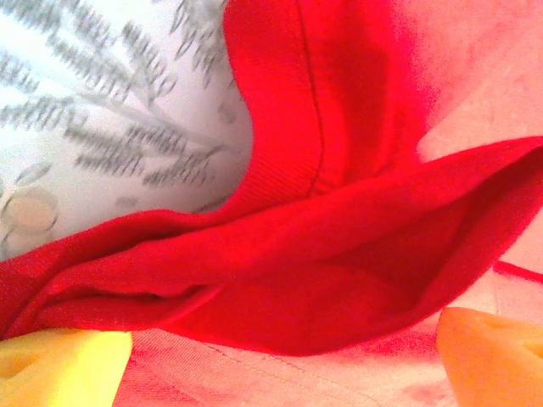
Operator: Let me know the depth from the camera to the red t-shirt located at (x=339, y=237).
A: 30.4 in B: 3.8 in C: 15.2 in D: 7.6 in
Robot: B
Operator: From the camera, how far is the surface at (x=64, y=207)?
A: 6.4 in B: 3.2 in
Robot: B
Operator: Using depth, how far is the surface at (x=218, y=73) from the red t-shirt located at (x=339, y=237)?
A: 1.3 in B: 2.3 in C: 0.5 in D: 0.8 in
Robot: B
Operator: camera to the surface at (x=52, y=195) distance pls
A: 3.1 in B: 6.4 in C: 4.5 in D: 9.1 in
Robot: A
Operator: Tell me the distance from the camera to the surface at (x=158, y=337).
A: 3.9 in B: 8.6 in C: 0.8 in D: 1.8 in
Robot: A
